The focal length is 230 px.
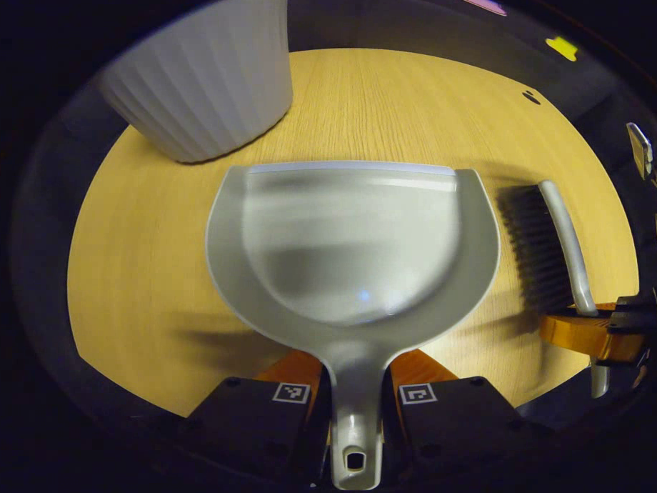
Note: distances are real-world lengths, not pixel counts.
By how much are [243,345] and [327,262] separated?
8.8 centimetres

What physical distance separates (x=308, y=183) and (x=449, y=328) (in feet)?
0.46

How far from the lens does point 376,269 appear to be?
0.15m

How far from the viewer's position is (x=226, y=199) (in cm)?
14.8

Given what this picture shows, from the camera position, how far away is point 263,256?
15.5 centimetres

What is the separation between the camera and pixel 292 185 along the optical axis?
160 millimetres

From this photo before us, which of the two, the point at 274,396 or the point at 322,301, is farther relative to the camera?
the point at 322,301

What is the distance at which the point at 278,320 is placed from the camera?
0.417 feet

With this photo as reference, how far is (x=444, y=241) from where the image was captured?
0.14m

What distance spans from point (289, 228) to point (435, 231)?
4.05 inches

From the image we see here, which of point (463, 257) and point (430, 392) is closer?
point (430, 392)

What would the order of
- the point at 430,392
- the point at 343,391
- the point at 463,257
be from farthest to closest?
the point at 463,257
the point at 343,391
the point at 430,392

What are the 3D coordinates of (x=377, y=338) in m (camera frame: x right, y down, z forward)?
(0.026, 0.058, 0.116)

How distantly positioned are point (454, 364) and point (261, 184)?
20.1 cm

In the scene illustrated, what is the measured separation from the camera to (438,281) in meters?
0.14

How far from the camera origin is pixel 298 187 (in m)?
0.16

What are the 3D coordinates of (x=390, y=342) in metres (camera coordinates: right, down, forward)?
(0.032, 0.059, 0.109)

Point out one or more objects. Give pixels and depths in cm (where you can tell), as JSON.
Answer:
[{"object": "desktop", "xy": [134, 279]}, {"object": "dustpan", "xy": [353, 242], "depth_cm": 15.2}, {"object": "white ribbed garbage bin", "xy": [205, 78]}, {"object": "broom", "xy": [552, 242]}]
